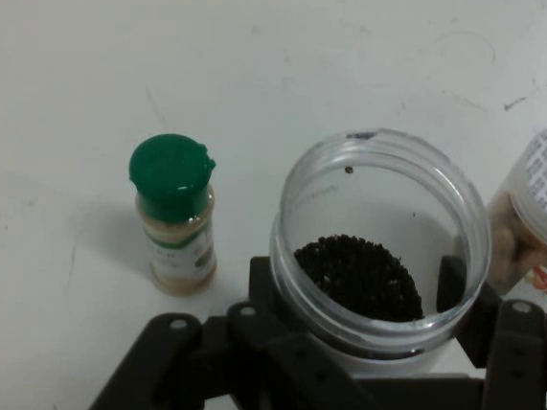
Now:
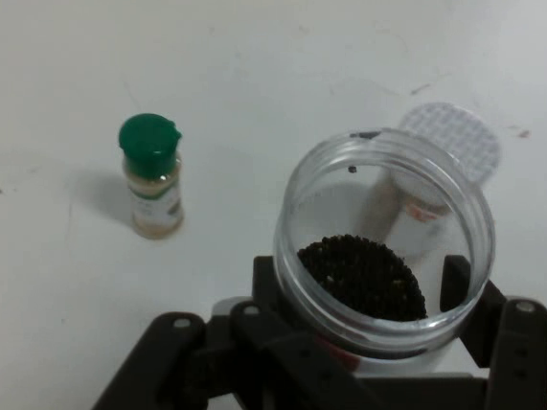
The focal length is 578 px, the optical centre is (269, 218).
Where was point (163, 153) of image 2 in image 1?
[190, 189]
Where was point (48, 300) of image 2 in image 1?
[37, 376]
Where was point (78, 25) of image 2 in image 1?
[95, 26]
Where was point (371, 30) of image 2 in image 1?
[449, 31]
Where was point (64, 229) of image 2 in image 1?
[64, 280]
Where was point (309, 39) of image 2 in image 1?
[373, 43]
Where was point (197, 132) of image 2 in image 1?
[235, 156]
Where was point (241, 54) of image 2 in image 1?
[290, 60]
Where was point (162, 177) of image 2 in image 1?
[189, 220]
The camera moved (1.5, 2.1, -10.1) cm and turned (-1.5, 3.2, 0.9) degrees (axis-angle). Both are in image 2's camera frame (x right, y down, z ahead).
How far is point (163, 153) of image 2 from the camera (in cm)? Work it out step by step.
Match in image 1: (190, 189)
Lens distortion: small
Without the rotation = (190, 189) rotated by (1.5, -3.2, -0.9) degrees = (156, 175)
Disparity in y = 175 − 153 = 22 px
Pixels from centre = 175 − 218 = -43 px
Depth = (focal length × move down − pixels from centre × move ahead) ÷ disparity = (578 × 2.1 − (-43) × (-10.1)) ÷ 22 = (1213.8 − 434.3) ÷ 22 = 779.5 ÷ 22 = 35.4 cm
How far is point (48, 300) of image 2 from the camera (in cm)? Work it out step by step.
Match in image 1: (37, 376)
Lens distortion: small
Without the rotation = (37, 376) rotated by (1.5, -3.2, -0.9) degrees = (3, 367)
Disparity in y = 367 − 300 = 67 px
Pixels from centre = 367 − 218 = 149 px
Depth = (focal length × move down − pixels from centre × move ahead) ÷ disparity = (578 × 2.1 − 149 × (-10.1)) ÷ 67 = (1213.8 − (-1504.9)) ÷ 67 = 2718.7 ÷ 67 = 40.6 cm
